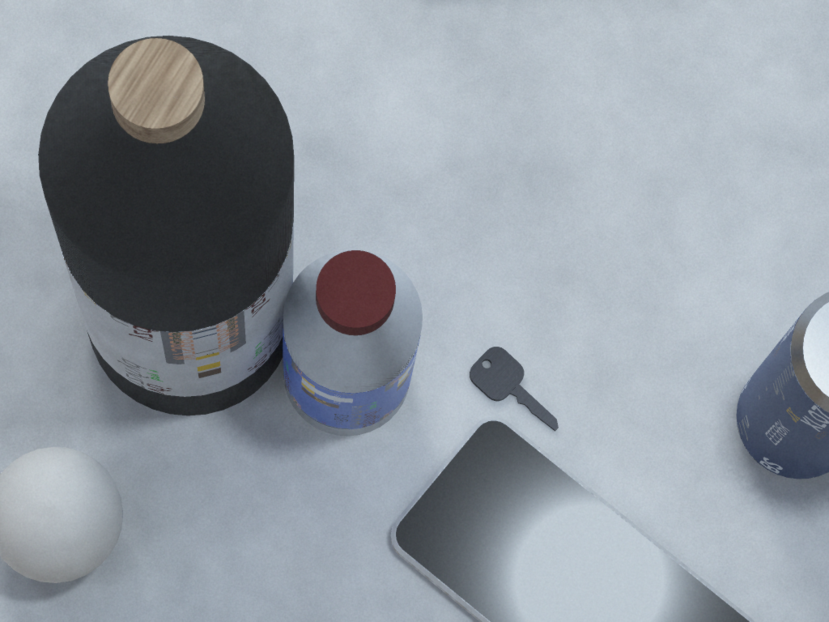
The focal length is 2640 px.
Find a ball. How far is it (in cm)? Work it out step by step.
Pixel: (57, 514)
Opposite edges: (61, 447), (61, 581)
Size in the image = 581 - 447 = 134 px
Physical size ≈ 5.4 cm
Depth = focal length * physical size / size in the image = 2640 * 5.4 / 134 = 106.4 cm
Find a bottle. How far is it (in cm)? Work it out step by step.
Pixel: (350, 341)
Opposite edges: (283, 342), (418, 342)
Size in the image = 418 - 283 = 135 px
Physical size ≈ 5.3 cm
Depth = focal length * physical size / size in the image = 2640 * 5.3 / 135 = 103.6 cm
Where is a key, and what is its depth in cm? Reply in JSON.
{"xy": [507, 382], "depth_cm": 113.3}
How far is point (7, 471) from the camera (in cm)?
107.4
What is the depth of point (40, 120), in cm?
115.4
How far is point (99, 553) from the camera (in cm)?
107.2
